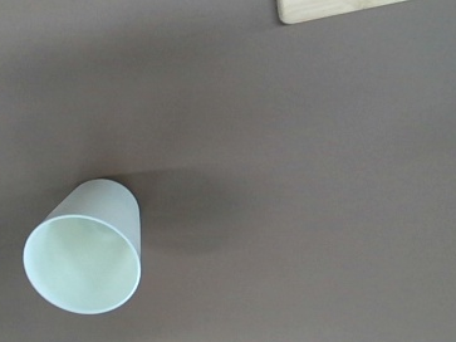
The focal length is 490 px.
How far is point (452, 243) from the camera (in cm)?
37.5
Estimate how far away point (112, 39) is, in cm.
32.7
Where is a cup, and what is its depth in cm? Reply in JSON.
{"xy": [79, 273], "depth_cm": 34.6}
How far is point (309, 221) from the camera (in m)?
0.376
